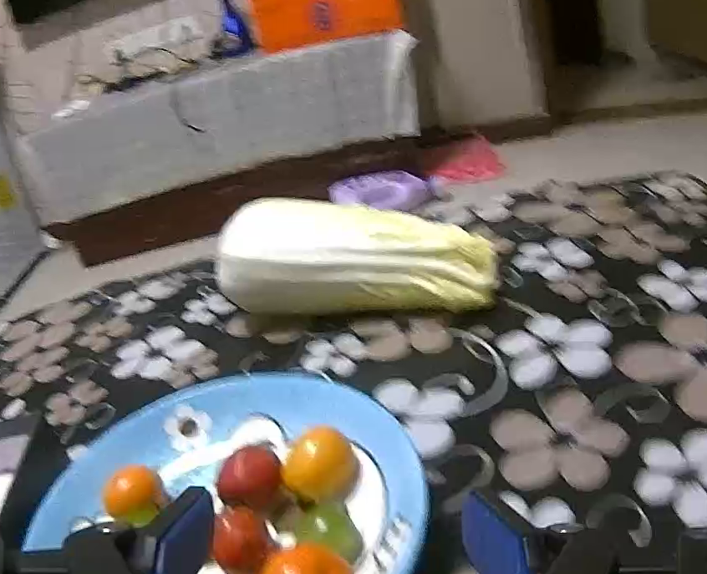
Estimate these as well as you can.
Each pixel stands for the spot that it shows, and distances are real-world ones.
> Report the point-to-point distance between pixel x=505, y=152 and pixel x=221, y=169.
96.8cm
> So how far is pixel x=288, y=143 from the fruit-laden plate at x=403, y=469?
161.4cm
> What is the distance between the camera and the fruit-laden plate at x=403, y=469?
27.7cm
